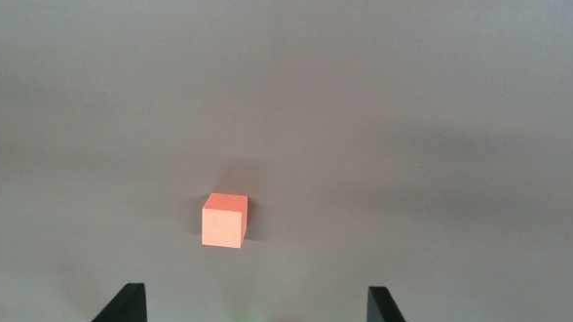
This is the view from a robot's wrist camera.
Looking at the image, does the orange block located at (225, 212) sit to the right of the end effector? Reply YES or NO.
NO
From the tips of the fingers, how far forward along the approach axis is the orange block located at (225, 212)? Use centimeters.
Around 39.5 cm forward.
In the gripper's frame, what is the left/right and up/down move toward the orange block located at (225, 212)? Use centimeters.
Move 7.4 cm left and 7.1 cm down.
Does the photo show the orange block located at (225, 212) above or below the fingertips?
In the photo, the orange block located at (225, 212) is above the fingertips.
